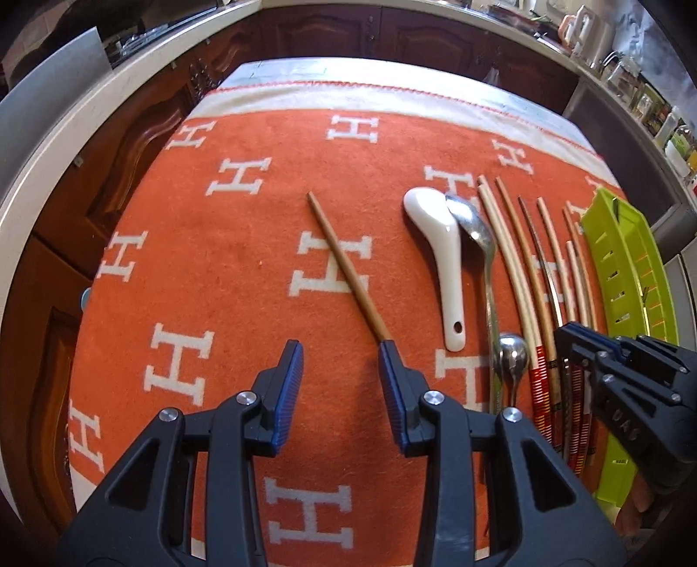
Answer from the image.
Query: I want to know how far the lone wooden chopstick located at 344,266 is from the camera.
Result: approx. 6.4 in
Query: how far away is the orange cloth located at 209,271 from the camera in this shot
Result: approx. 6.3 in
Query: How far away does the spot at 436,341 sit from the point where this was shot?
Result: approx. 5.7 in
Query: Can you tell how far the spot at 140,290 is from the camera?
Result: approx. 6.0 in
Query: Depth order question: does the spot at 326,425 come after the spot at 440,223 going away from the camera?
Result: no
